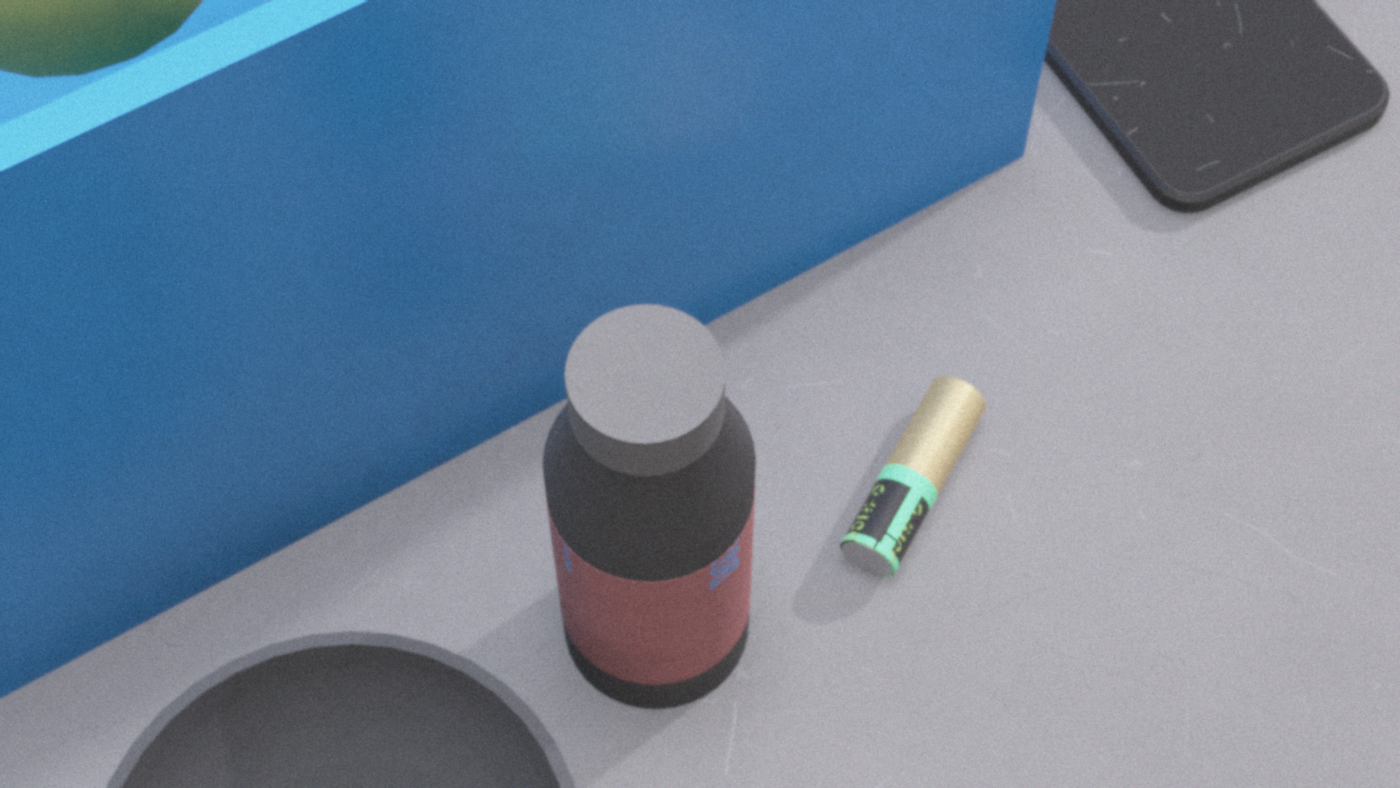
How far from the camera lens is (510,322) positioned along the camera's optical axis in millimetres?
510

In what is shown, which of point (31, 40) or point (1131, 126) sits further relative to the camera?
point (1131, 126)

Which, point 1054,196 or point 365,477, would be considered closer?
point 365,477

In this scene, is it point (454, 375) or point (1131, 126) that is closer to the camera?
point (454, 375)

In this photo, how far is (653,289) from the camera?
1.753 feet

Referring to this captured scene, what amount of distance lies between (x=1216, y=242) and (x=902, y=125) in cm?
9.4

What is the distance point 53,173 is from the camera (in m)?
0.387

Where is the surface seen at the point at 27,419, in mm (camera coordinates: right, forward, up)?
(-130, 438, -5)

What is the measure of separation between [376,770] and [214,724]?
0.038 m

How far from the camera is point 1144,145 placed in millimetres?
580

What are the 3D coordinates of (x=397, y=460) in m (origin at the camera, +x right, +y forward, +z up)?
(-0.071, 0.530, -0.016)

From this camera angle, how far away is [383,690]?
0.491 meters

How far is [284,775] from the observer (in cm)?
49.5

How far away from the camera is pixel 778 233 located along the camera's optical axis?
54.7cm

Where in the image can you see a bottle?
(651, 509)

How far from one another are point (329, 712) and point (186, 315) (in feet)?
0.335

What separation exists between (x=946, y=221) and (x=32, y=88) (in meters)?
0.242

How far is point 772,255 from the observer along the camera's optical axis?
21.81 inches
